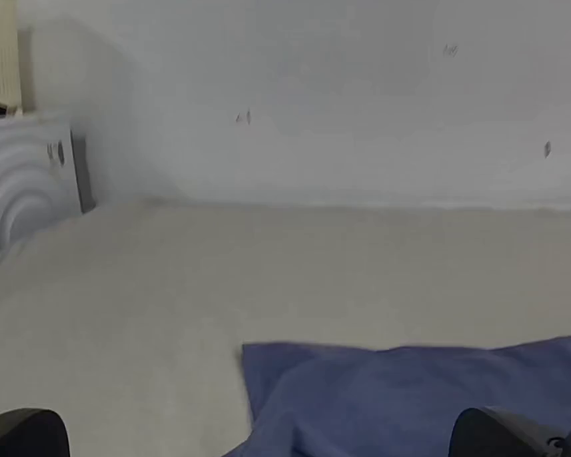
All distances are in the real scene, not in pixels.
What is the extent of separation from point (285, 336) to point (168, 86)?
102.8 centimetres

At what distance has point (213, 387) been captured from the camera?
367 mm

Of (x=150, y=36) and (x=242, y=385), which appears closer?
(x=242, y=385)

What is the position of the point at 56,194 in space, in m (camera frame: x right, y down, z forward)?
(-0.749, -0.113, 1.089)

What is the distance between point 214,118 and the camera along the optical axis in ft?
3.899

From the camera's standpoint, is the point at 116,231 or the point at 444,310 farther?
the point at 116,231

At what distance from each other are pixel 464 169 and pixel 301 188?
0.525 metres

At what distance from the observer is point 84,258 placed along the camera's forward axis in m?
0.704

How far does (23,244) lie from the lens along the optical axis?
77.8 cm

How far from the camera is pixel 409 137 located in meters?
1.099

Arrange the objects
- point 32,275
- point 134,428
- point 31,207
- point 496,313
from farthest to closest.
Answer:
point 31,207 → point 32,275 → point 496,313 → point 134,428

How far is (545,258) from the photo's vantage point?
62.9 cm

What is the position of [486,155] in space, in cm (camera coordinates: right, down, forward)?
(62.9, -22.8, 107.1)

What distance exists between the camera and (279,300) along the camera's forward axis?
540mm

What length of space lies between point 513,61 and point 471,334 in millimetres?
967

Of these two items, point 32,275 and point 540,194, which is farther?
point 540,194

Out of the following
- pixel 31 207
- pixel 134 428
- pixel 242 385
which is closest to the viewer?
pixel 134 428

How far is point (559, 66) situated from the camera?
0.940 meters

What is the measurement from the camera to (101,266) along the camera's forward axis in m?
0.667

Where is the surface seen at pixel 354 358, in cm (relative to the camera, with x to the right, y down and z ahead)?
(7.8, 14.4, 39.9)

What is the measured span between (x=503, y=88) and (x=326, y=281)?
2.947 ft

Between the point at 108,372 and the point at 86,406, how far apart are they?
0.185 ft

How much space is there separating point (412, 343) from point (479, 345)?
0.276ft
